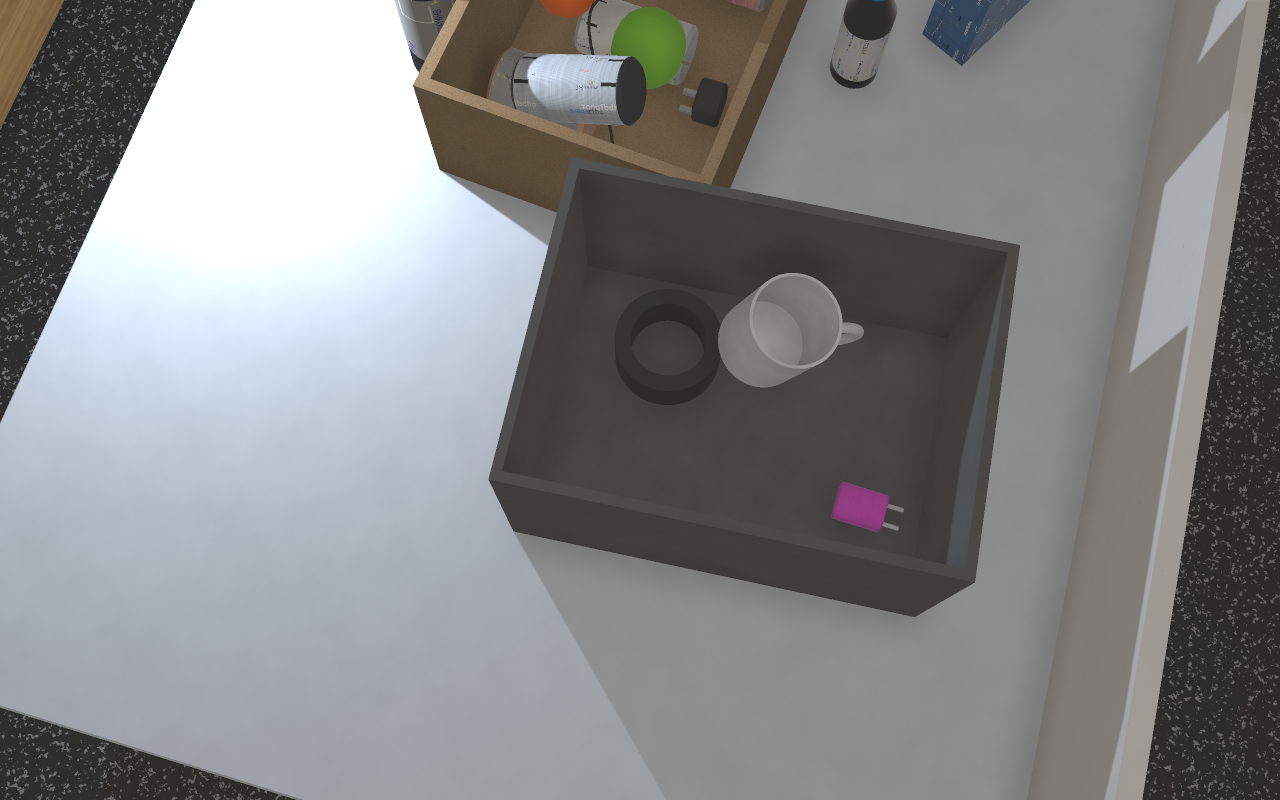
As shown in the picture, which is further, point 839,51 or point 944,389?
point 839,51

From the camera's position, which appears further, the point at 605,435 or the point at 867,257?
the point at 605,435

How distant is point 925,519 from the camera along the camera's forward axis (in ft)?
3.90

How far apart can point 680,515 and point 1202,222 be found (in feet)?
1.79

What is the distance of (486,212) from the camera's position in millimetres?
1315

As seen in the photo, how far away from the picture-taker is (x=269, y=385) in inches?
49.46

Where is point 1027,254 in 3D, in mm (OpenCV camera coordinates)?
(411, -154, 1304)

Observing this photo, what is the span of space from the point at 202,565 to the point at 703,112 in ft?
2.27

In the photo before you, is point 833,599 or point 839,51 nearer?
point 833,599

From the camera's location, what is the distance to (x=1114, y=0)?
139.7 cm

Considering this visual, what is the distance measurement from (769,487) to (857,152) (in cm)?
39.0

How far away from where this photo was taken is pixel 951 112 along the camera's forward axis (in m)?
1.35

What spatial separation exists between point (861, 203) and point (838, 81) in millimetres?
148

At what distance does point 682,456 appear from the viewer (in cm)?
123.4

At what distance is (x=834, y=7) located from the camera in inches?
54.83

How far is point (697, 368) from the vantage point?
1.21 m

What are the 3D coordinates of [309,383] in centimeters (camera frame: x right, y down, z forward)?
(-33.8, -1.7, 125.7)
